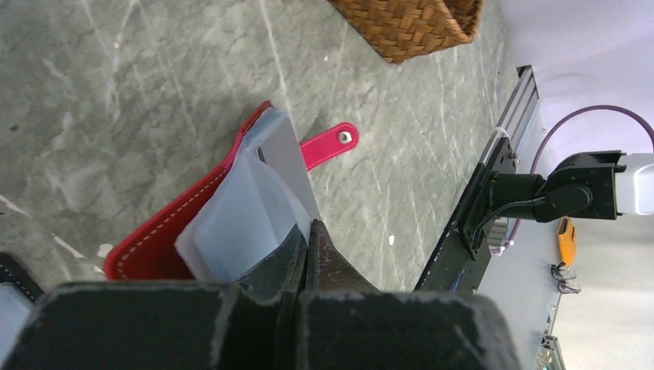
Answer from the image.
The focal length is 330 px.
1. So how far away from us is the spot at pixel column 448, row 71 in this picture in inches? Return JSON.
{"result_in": 15.8}
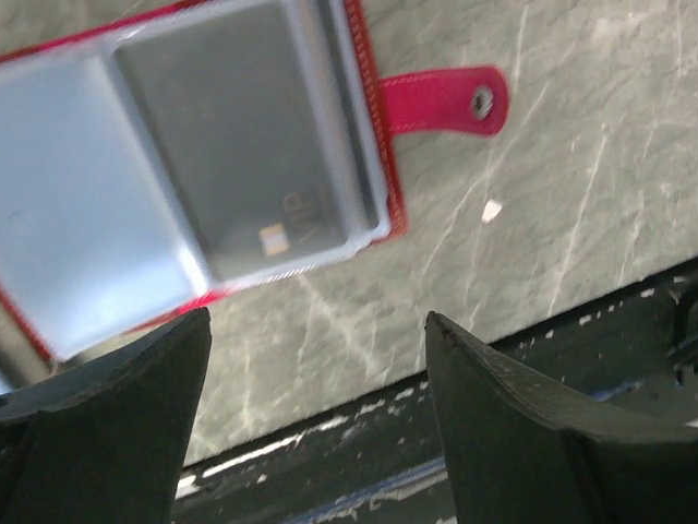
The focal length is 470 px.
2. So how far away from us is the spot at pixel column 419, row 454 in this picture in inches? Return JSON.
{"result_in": 10.6}
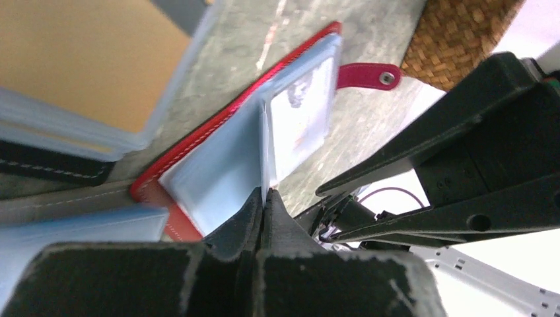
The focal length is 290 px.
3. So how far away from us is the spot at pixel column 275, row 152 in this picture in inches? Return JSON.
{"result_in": 7.5}
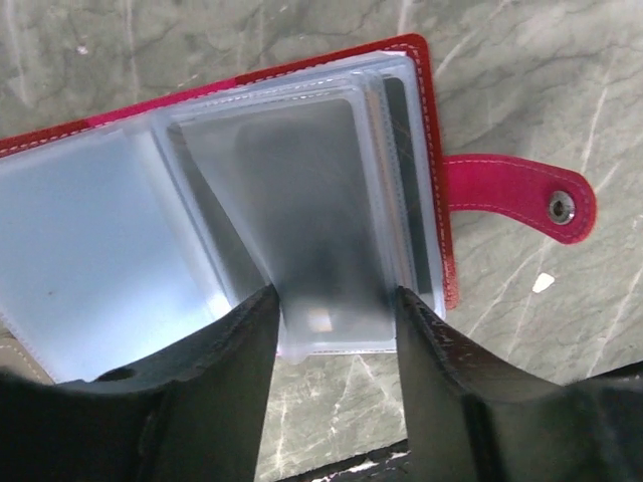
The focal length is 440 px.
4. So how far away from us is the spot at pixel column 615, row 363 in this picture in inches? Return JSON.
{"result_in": 8.3}
